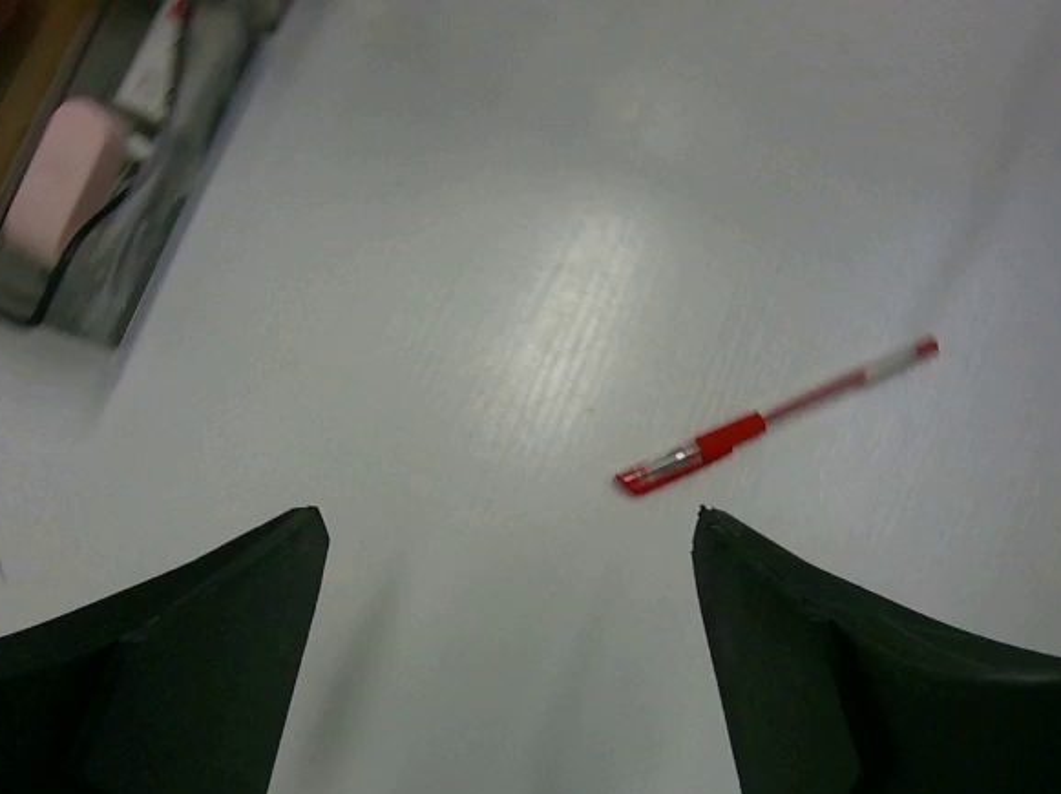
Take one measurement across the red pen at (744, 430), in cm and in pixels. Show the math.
Real span ≈ 14.8 cm
Edge pixels: (624, 487), (935, 342)
Apparent span = sqrt((935 - 624)^2 + (487 - 342)^2) = 343 px
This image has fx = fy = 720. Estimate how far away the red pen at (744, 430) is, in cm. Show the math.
Depth = focal length * real span / apparent span = 720 * 14.8 / 343 = 31.1 cm
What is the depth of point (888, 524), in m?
0.301
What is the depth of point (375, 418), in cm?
30.2
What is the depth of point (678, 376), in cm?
30.5
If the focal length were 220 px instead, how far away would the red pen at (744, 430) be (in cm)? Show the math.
Depth = focal length * real span / apparent span = 220 * 14.8 / 343 = 9.5 cm
